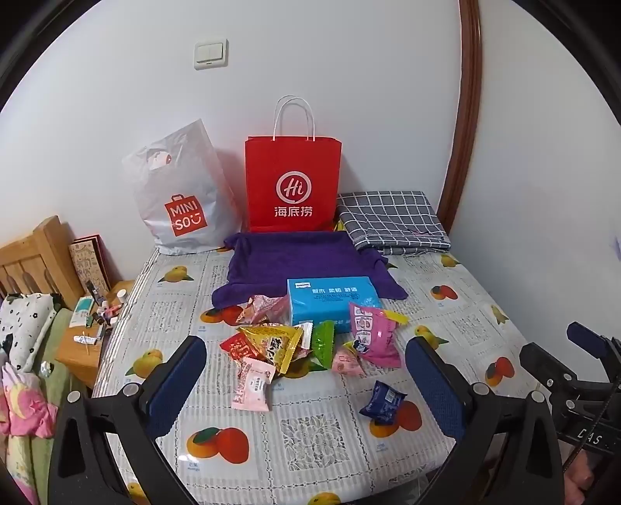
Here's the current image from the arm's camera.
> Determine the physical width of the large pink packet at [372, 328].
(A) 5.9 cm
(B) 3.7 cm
A
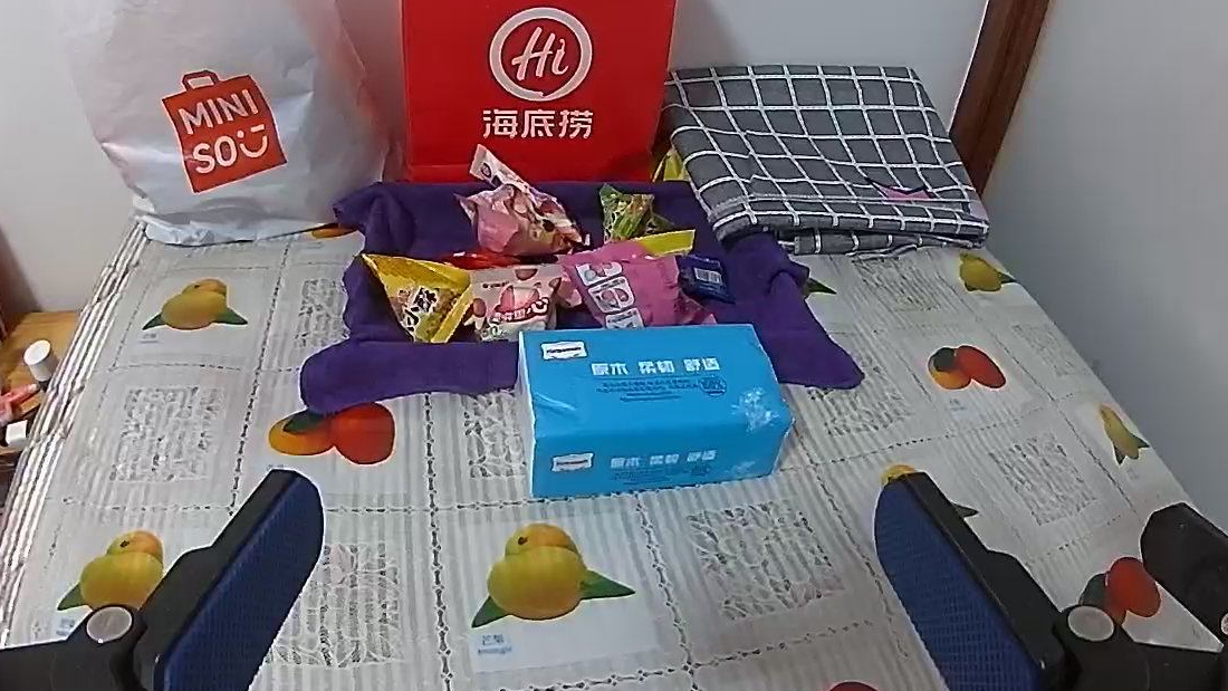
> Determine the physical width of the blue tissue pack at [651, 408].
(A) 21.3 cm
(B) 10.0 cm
B
